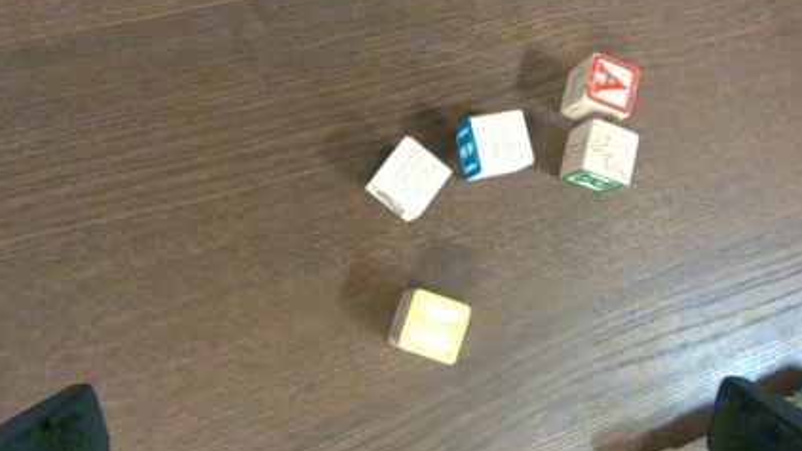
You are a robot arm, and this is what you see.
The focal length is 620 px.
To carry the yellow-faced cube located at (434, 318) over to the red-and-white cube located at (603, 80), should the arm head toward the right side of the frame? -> yes
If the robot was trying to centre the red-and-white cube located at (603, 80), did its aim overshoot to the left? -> yes
